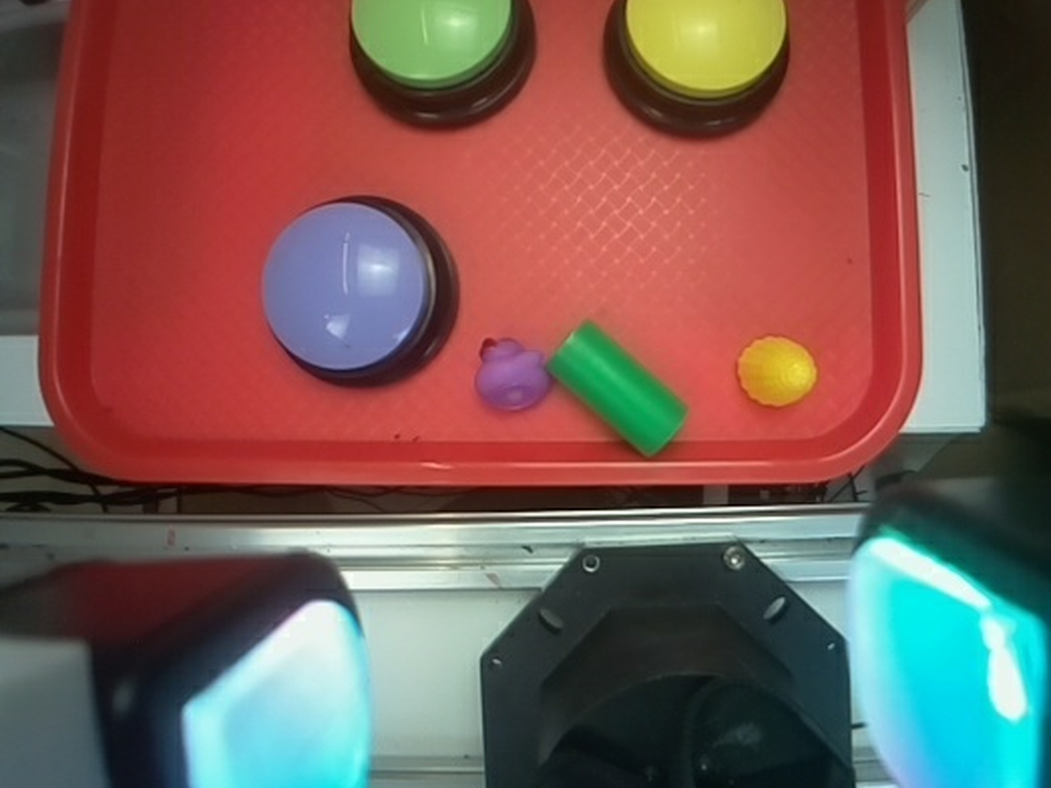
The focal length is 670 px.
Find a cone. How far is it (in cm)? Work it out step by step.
Pixel: (776, 370)
Edges: (738, 371), (816, 371)
Apparent span = 816 - 738 = 78 px
True span ≈ 3.4 cm
Distance from the camera = focal length · true span / apparent span = 670 · 3.4 / 78 = 29.2 cm
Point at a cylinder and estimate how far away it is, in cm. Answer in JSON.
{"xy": [621, 388], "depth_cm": 28.1}
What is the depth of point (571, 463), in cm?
29.5
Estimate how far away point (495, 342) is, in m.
0.296
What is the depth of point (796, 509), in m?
0.301
